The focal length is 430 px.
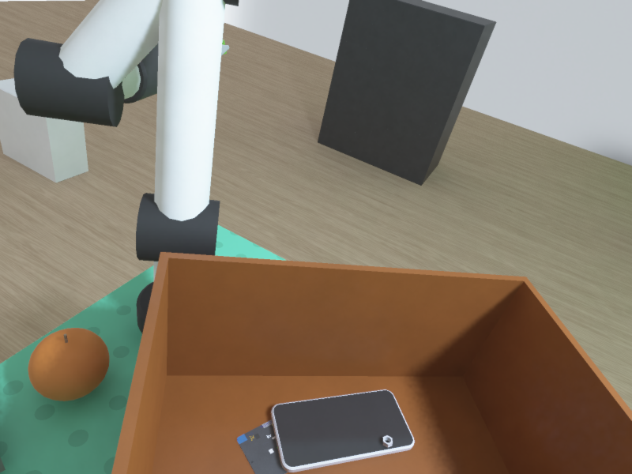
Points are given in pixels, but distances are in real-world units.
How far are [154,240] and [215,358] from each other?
143 mm

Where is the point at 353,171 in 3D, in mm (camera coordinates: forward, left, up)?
(2690, -233, 404)

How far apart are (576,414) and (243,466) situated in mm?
310

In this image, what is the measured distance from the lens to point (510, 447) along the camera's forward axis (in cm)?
46.6

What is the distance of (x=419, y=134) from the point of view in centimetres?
259.1

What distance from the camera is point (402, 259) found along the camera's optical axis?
2035mm

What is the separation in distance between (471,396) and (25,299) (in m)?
1.433

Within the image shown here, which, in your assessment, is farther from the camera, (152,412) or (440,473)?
(440,473)

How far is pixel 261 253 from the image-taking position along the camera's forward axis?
2.249 feet

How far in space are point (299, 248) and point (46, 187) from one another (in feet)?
3.758

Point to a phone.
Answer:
(338,429)

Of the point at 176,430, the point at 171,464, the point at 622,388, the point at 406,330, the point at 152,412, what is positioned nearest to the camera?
the point at 152,412

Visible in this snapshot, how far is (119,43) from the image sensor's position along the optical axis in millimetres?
378

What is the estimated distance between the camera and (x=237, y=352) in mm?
469

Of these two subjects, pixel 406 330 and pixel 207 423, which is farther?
pixel 406 330

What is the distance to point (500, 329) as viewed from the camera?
0.497 metres

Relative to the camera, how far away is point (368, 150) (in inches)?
109.73

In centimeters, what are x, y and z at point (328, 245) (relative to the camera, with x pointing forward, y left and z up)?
(200.3, -5.7, -3.8)
